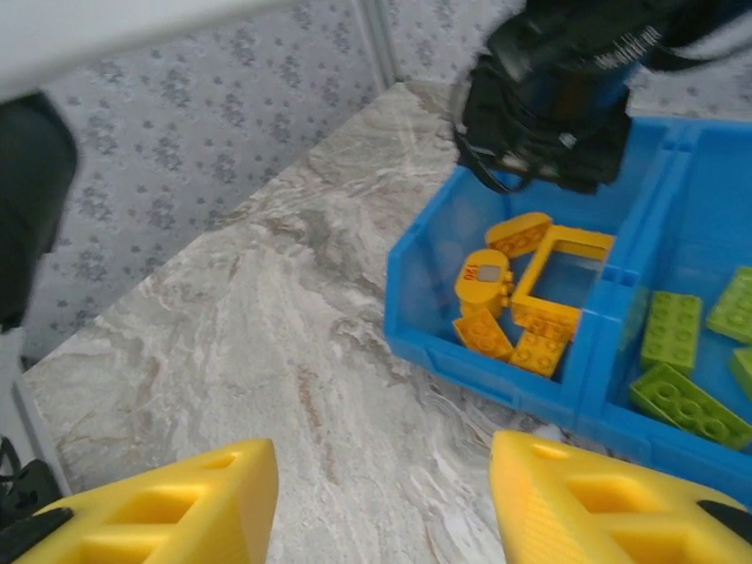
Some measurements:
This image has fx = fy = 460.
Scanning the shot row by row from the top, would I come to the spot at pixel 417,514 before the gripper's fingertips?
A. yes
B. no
B

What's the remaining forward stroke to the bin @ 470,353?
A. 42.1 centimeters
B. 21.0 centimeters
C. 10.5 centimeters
B

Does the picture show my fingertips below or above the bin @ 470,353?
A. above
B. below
B

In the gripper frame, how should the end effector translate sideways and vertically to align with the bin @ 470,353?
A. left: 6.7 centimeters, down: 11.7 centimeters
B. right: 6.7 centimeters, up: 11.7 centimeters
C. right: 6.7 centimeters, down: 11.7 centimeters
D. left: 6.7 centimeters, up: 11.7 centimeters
C

